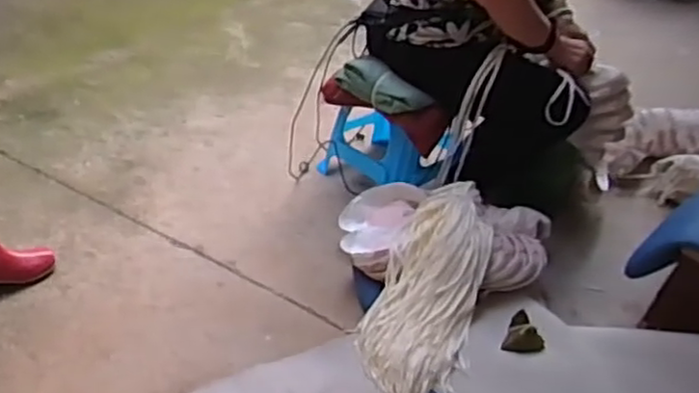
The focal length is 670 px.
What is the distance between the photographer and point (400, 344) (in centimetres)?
134.7

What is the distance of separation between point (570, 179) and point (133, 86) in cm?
144.5

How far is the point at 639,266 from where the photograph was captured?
5.266 feet

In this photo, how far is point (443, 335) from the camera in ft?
4.472

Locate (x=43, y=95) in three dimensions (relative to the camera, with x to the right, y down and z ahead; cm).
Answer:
(-101.1, -33.1, 216.1)

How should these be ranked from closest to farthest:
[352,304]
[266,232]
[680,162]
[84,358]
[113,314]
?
[84,358] < [113,314] < [352,304] < [266,232] < [680,162]

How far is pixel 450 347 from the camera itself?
1.361m

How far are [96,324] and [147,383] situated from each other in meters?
0.205

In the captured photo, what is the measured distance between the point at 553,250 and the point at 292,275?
810mm

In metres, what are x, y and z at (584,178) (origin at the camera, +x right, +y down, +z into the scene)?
(0.656, -0.039, 2.022)

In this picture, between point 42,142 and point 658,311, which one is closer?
point 658,311

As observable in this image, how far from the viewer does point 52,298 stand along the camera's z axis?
53.21 inches

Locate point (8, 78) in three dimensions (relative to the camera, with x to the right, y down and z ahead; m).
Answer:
(-1.161, -0.400, 2.216)

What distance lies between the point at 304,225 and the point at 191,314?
487mm

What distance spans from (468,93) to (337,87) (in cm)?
33.4

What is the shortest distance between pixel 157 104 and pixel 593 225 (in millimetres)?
1417

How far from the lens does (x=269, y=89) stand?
8.138 ft

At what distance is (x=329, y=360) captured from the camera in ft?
4.407

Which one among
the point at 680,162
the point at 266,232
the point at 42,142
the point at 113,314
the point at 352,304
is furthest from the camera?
the point at 680,162

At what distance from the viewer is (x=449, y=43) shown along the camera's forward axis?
1709mm

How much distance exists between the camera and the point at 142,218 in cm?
165.3

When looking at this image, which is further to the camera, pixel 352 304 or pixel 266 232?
pixel 266 232

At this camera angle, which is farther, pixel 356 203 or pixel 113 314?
pixel 356 203
